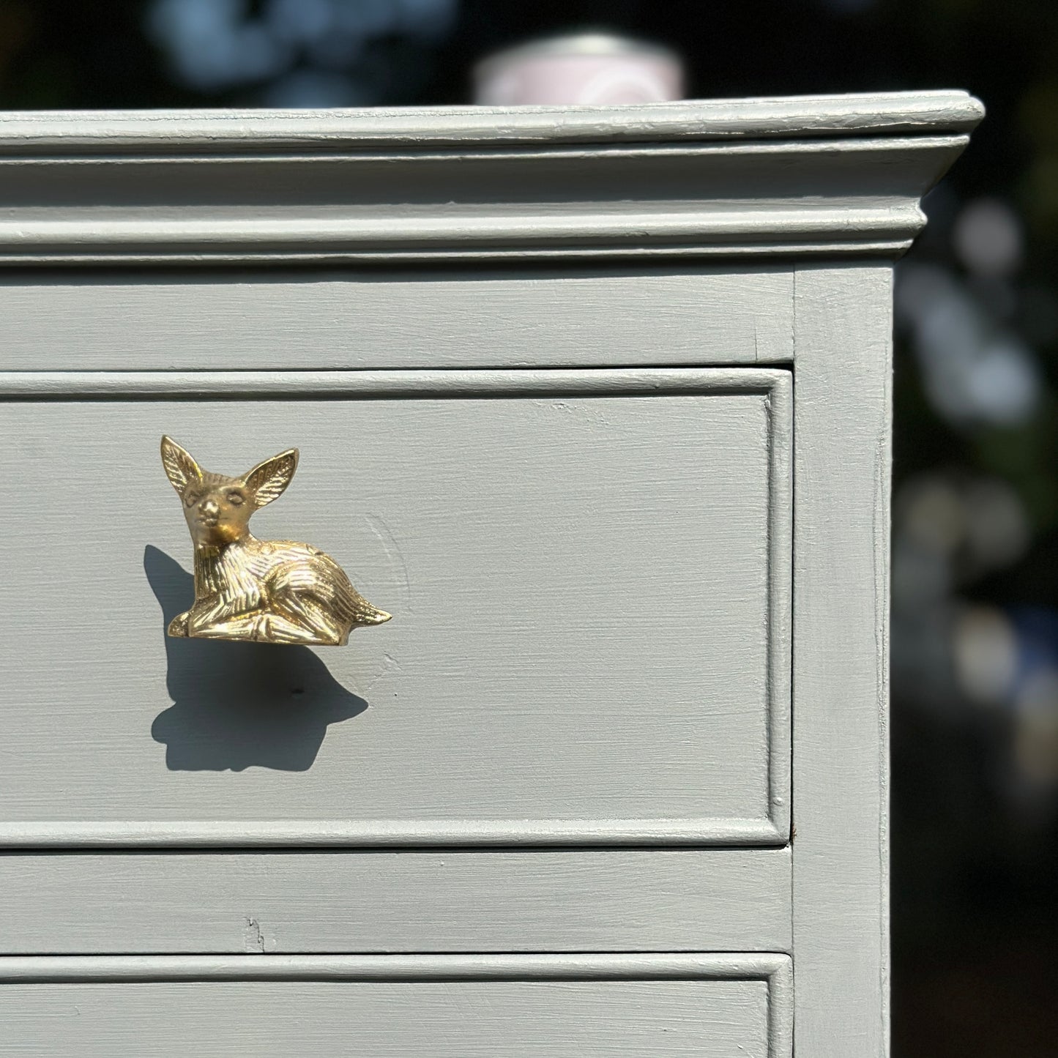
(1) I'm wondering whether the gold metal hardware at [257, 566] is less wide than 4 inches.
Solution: Yes.
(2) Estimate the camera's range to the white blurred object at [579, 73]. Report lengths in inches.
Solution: Around 18.2 inches.
